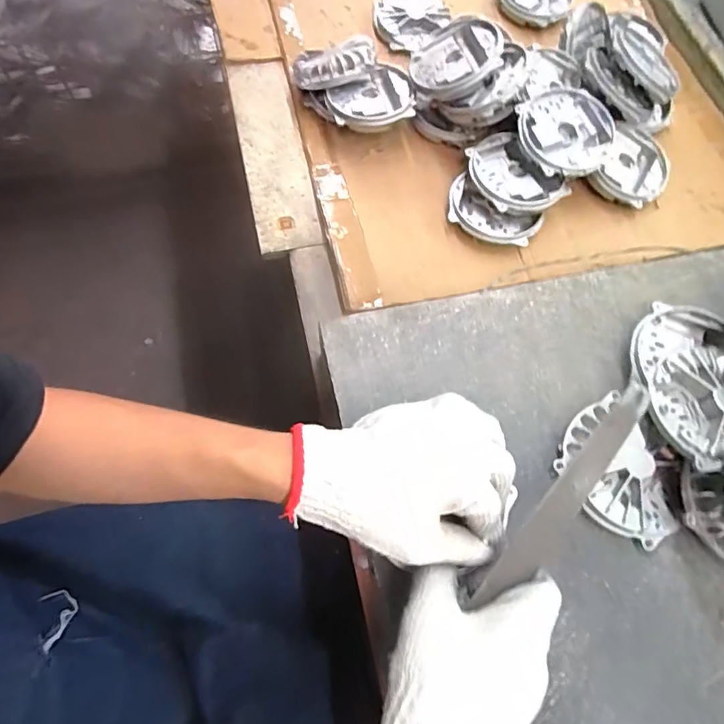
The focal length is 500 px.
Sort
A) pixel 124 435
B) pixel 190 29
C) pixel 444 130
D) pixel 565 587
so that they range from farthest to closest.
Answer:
pixel 190 29 > pixel 444 130 > pixel 565 587 > pixel 124 435

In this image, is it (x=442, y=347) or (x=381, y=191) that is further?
(x=381, y=191)

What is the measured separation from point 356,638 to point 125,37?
4.617ft

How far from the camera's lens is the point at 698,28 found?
72.9cm

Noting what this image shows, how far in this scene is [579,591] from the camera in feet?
1.245

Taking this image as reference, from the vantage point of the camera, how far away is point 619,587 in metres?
0.381

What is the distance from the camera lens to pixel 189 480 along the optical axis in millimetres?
324

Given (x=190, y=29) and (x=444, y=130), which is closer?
(x=444, y=130)

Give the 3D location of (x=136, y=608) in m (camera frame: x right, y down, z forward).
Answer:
(-0.195, 0.212, 0.428)

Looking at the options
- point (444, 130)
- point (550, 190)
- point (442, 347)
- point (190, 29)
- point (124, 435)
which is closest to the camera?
point (124, 435)

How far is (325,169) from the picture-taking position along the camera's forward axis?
0.614 meters

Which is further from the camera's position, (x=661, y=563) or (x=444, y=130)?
(x=444, y=130)

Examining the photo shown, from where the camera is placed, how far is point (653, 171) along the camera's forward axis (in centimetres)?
61.3

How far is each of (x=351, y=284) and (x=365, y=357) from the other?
0.130 metres

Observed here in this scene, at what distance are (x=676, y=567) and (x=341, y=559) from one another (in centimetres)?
31.7

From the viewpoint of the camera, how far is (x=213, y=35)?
1200 millimetres

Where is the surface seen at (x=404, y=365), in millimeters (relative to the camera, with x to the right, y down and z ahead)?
(38, 3, 442)

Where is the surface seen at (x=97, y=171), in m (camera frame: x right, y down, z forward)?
(-0.734, -0.531, 1.373)

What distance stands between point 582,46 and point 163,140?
1117 mm

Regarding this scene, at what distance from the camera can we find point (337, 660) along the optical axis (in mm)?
500

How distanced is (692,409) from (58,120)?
4.954 ft

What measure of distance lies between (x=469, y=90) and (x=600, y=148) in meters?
0.164

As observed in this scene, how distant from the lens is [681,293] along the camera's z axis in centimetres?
49.0
